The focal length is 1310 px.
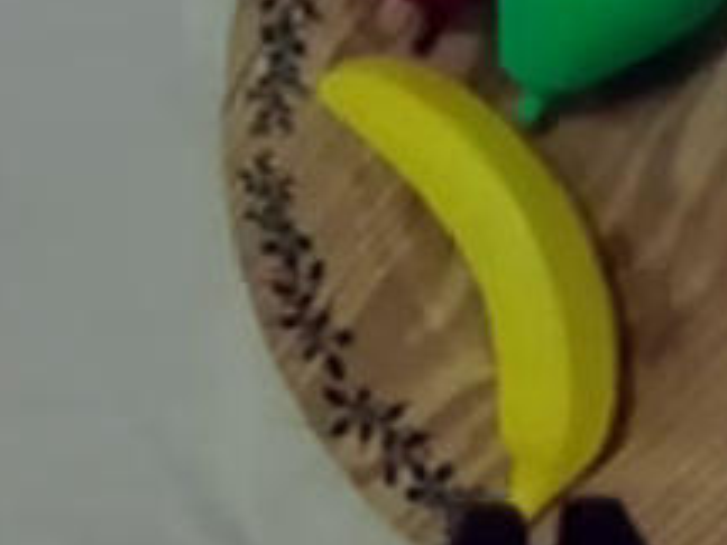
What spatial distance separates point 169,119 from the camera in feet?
1.621

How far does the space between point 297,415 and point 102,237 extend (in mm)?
117

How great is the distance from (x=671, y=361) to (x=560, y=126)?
80mm

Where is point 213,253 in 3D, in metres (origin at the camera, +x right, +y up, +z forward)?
(-0.056, 0.007, 0.484)

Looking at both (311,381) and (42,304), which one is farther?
(42,304)

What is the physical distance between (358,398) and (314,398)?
1.8 cm

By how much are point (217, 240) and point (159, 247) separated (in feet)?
0.098

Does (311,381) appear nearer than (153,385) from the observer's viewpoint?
Yes

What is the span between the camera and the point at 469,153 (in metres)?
0.373

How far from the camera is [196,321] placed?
489mm

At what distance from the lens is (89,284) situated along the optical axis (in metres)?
0.523

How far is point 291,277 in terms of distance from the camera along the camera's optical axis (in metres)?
0.449

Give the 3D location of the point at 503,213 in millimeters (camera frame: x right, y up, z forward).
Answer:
(39, 17, 368)

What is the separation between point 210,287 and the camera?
1.589 feet

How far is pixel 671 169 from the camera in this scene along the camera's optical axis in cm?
37.7

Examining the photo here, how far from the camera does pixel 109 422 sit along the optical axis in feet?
1.703

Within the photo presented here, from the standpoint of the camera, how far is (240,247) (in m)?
0.461

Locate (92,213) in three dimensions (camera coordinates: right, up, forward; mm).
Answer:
(-110, 24, 520)

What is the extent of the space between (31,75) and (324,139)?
168 mm

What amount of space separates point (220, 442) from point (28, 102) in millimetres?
173
